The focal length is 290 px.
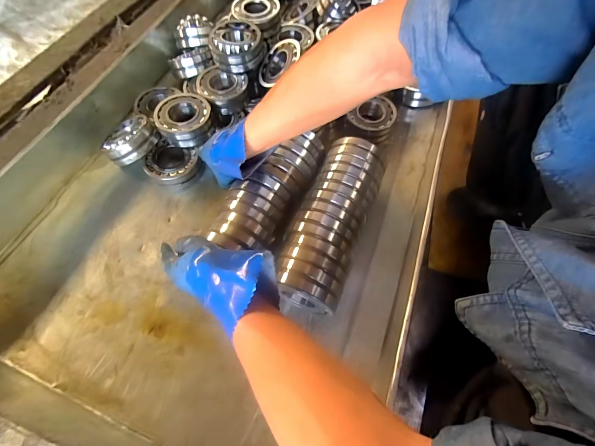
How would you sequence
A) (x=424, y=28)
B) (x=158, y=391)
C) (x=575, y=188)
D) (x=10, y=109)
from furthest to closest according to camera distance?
(x=10, y=109) → (x=158, y=391) → (x=575, y=188) → (x=424, y=28)

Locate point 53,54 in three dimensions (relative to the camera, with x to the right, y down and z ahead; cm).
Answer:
(-73.2, -50.6, 85.7)

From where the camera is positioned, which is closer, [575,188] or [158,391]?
[575,188]

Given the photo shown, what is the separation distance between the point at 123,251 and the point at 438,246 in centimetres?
69.1

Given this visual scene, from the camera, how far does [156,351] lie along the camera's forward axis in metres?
0.466

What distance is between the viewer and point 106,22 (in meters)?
0.913

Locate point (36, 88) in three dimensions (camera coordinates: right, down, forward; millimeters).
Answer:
(-710, -365, 777)

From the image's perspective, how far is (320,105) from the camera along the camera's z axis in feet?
1.097

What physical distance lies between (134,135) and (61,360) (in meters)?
0.422

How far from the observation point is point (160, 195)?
595 millimetres

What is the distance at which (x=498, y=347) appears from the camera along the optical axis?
222mm

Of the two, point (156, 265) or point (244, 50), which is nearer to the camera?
point (156, 265)

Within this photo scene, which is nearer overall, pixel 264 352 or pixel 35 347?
pixel 264 352

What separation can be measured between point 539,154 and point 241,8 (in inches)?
28.49

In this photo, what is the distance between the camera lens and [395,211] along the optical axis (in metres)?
0.589

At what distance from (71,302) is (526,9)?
690 mm

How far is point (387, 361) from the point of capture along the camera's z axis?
1.446ft

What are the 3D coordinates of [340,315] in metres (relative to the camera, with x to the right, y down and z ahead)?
(0.072, 0.155, 0.479)

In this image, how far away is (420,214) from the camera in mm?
584

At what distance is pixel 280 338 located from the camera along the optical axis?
27.4 centimetres

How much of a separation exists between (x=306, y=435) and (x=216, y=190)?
49.0cm

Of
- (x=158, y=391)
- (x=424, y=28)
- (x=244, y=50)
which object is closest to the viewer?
(x=424, y=28)

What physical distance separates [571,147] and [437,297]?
0.495m
